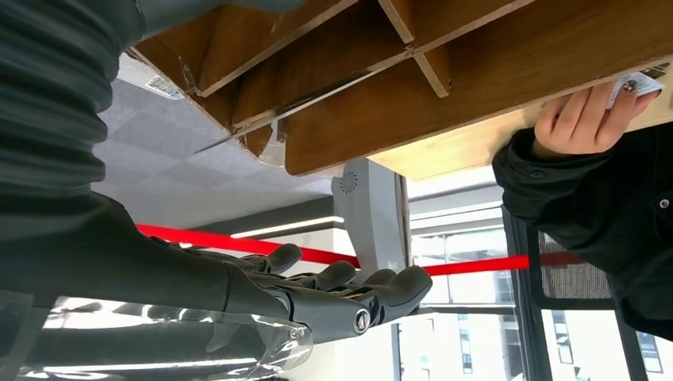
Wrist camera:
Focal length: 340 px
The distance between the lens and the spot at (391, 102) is 163 millimeters.
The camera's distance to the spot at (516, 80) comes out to 128 millimeters.
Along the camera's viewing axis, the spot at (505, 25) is 136 millimeters out.
